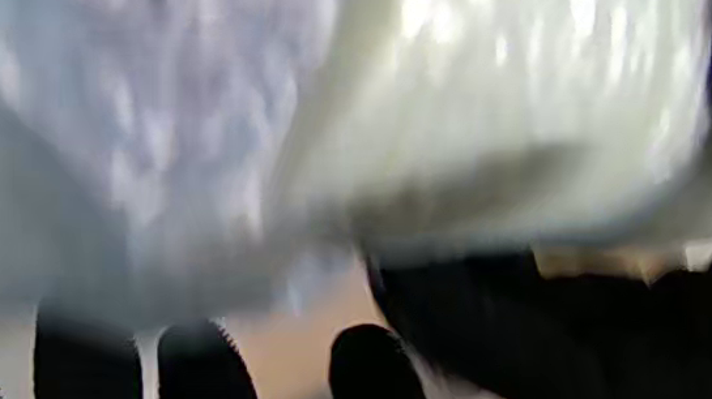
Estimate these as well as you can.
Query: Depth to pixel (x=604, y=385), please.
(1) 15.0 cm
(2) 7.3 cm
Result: (1)
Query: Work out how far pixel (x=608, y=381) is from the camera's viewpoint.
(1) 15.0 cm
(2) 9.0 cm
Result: (1)
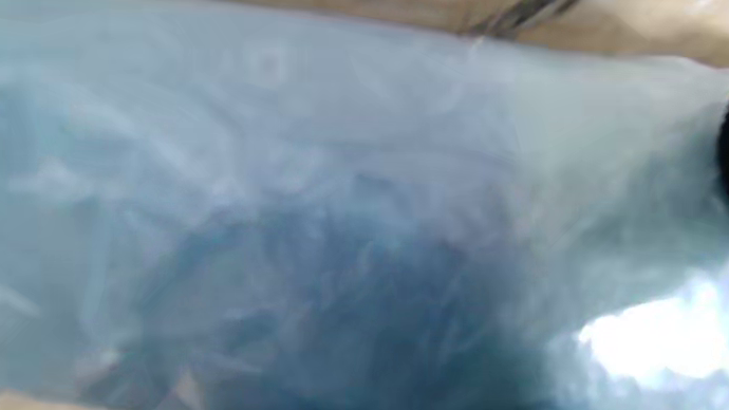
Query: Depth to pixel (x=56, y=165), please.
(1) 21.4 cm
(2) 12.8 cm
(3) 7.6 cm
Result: (3)
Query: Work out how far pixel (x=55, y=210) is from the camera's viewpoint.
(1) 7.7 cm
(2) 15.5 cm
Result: (1)
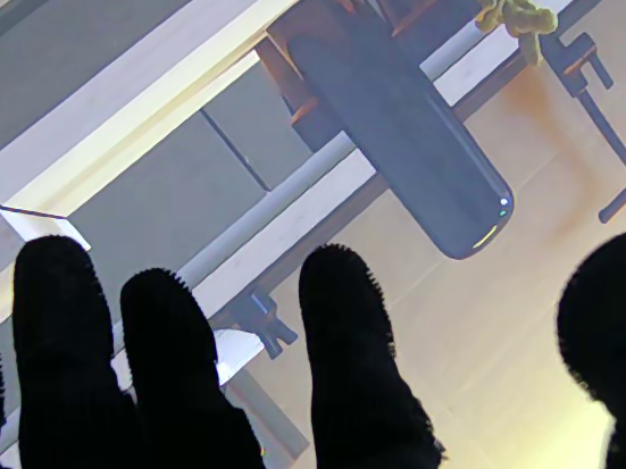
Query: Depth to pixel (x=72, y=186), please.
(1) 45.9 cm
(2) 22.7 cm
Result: (1)
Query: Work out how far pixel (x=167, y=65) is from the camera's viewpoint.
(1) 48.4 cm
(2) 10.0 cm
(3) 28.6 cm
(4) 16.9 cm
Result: (1)
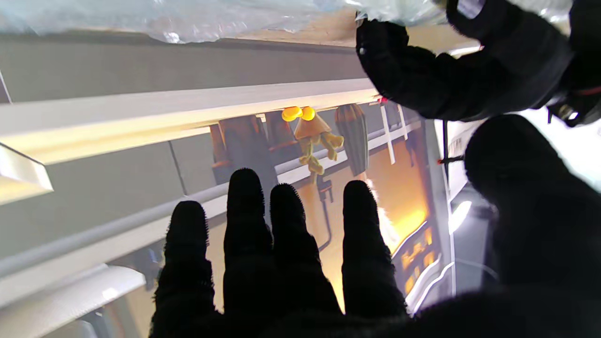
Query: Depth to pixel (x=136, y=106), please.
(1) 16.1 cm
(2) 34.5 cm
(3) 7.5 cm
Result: (2)
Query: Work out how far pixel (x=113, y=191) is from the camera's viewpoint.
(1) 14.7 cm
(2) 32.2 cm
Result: (2)
